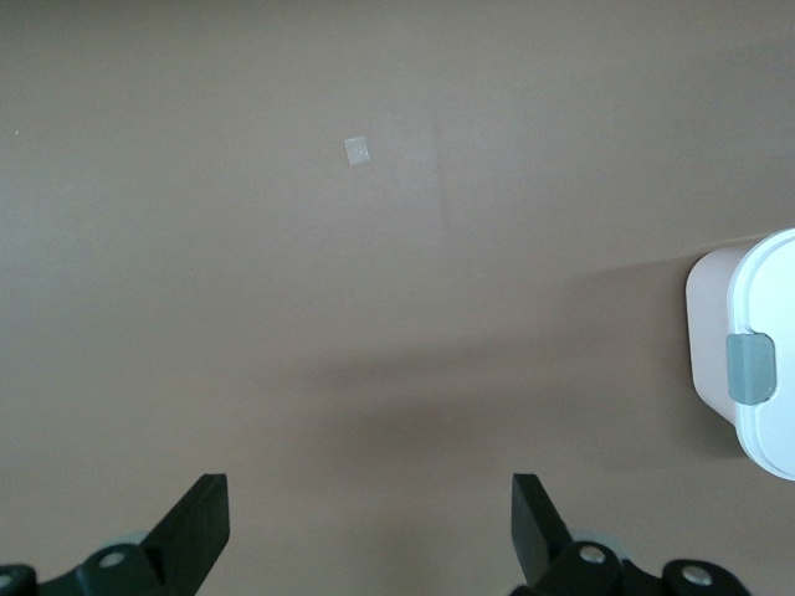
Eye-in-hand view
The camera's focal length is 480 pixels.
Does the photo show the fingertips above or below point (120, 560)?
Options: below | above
above
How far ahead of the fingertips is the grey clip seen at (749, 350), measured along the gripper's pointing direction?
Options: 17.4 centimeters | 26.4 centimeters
26.4 centimeters
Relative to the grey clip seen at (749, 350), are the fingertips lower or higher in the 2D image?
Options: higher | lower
lower
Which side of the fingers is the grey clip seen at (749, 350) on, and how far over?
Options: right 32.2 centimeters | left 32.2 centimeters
right 32.2 centimeters
